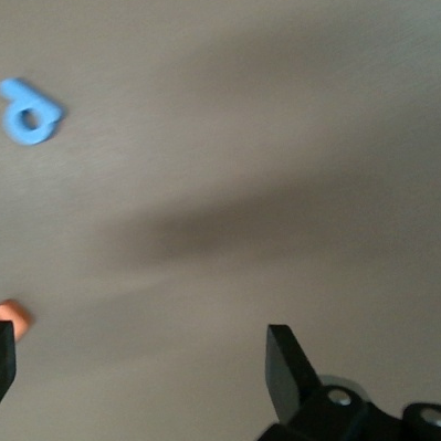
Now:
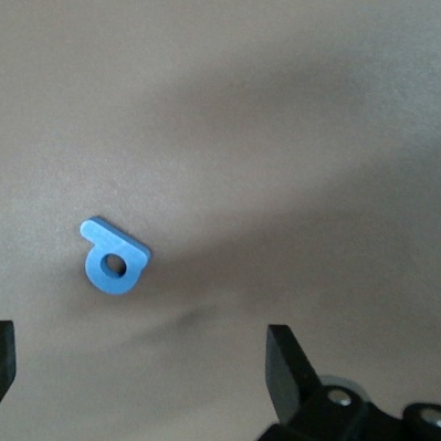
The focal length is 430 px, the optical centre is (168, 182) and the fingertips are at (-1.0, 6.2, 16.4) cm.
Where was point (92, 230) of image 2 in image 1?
[11, 88]
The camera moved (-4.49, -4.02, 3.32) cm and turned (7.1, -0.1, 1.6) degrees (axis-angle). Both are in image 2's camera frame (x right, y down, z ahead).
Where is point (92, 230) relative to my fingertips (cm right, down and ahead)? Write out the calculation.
Same point in image 1: (11, 88)
Lens distortion: small
Without the rotation = (11, 88) rotated by (-7.1, 0.1, -1.6) degrees = (13, 147)
Disparity in y = 147 − 230 = -83 px
Pixels from centre = 147 − 182 = -35 px
Depth = (focal length × move down − pixels from centre × move ahead) / disparity = (430 × (-4.02) − (-35) × 3.32) / (-83) = (-1728.6 − (-116.2)) / (-83) = -1612.4 / (-83) = 19.4 cm
Right of the camera = (x − centre x) × depth / focal length = (92 − 168) × 19.4 / 430 = -3.4 cm
Down from the camera = (y − centre y) × depth / focal length = (230 − 182) × 19.4 / 430 = 2.2 cm
Offset = (right, down, depth) − fingertips = (-3.4, 2.2, 19.4) − (-1.0, 6.2, 16.4) = (-2.4, -4.0, 3.0) cm
Would the fingertips close on that exact spot? no
